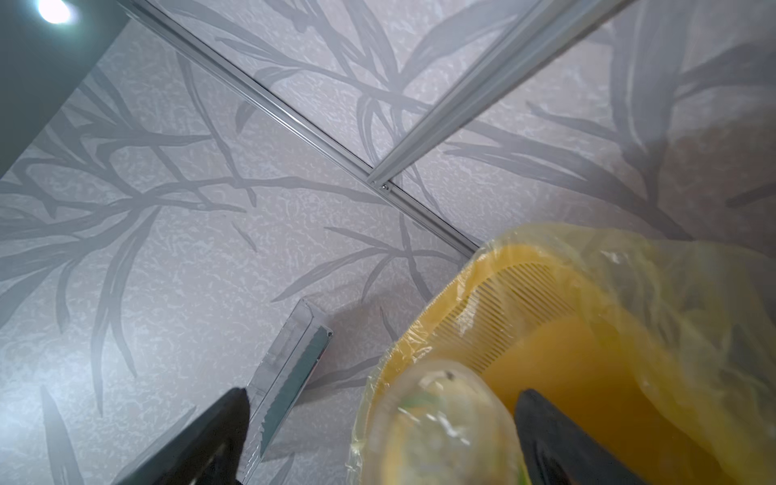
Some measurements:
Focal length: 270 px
Measured at the fingertips, my distance to the bin at pixel 546,336 is 26 centimeters.
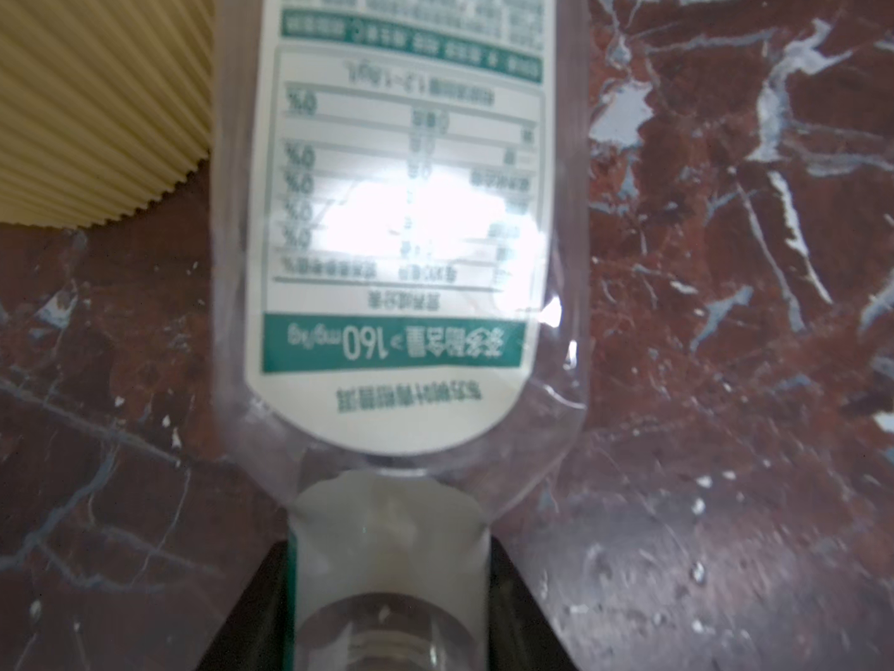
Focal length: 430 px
Measured at the fingertips, my distance to the label at pixel 398,209 is 7 centimeters.
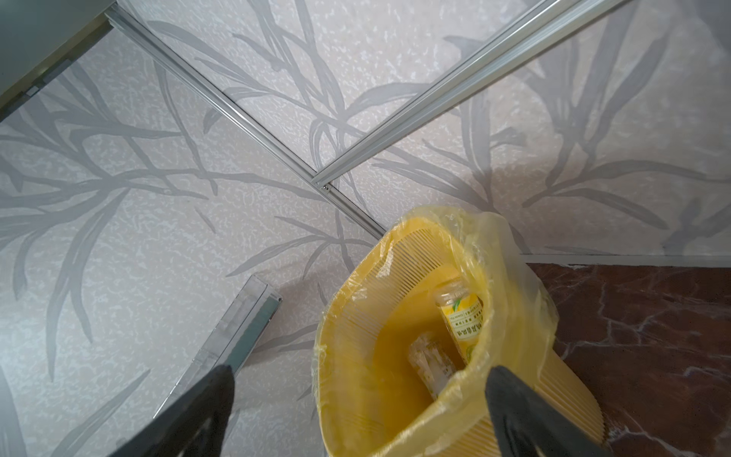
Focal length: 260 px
Measured at the fingertips, my distance to the pale bottle at pixel 429,364 is 35 centimeters.
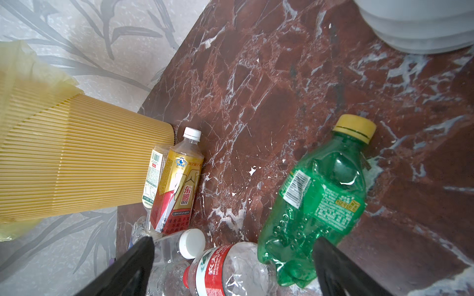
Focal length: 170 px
Measured at the fingertips, my distance to the green bottle is 10 centimeters.
